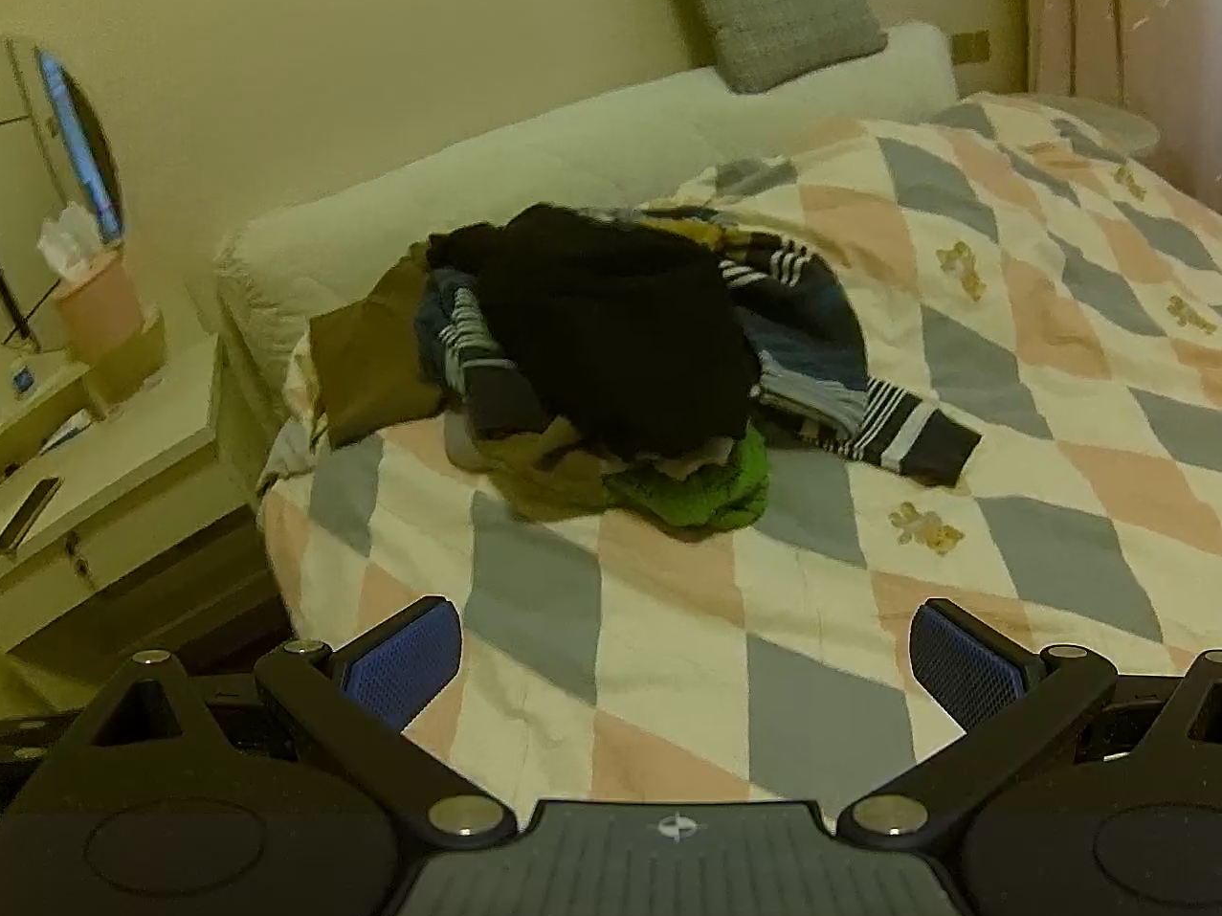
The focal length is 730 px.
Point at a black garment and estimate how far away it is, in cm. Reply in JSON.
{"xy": [619, 323], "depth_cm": 58.4}
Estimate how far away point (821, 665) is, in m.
0.514
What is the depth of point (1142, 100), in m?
1.343
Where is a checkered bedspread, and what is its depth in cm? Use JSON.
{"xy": [1214, 454], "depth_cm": 58.4}
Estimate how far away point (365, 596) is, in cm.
60.6
